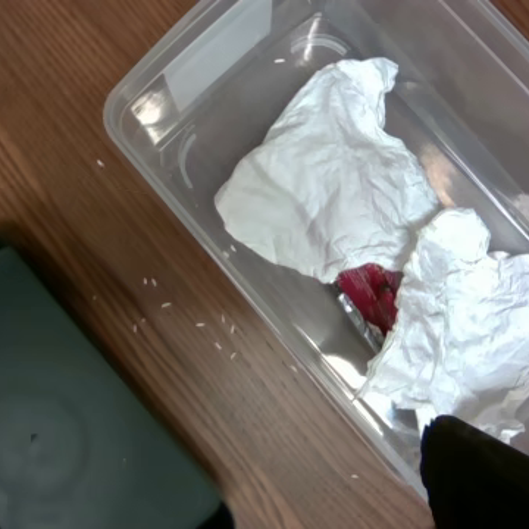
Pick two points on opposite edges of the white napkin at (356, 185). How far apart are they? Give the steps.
Actual span ≈ 11.4 cm
Opposite edges: (278, 120), (414, 233)
Span in the image = √((414 - 278)² + (233 - 120)²) = 177 px
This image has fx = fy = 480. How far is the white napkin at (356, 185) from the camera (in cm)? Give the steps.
Distance = focal length × actual span / span in the image = 480 × 11.4 / 177 = 30.9 cm
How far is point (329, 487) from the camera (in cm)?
34.1
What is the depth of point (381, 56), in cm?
33.4
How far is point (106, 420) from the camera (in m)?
0.350
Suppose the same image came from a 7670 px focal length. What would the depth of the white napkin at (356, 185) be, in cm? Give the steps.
Distance = focal length × actual span / span in the image = 7670 × 11.4 / 177 = 494.0 cm
